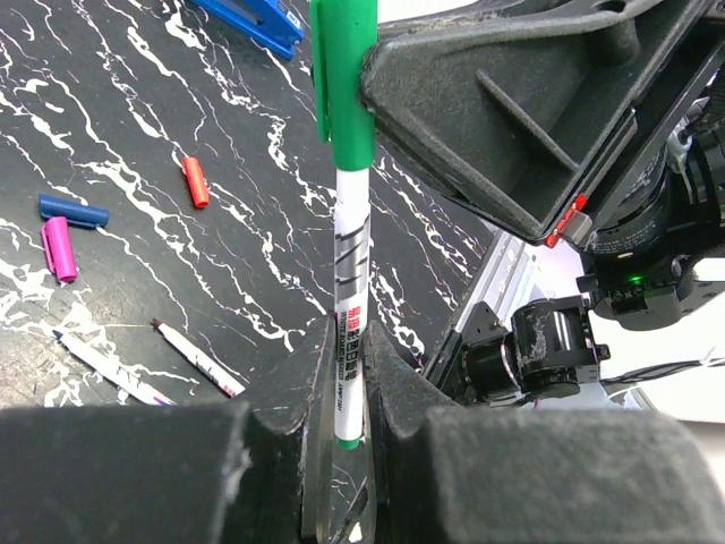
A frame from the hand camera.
* **the spot at <374, 84> depth (from camera) (centimetres):** 10
* **farther target (the spot at <323, 44>, the spot at <253, 511>):** spot at <323, 44>
* **the spot at <557, 30> camera distance (centimetres):** 12
* **the spot at <423, 296> camera depth (centimetres):** 51
* **distance from the spot at <323, 44> to the spot at <253, 511> (centimetres):** 9
* **lens-to-spot at <333, 320> distance (centimetres):** 14
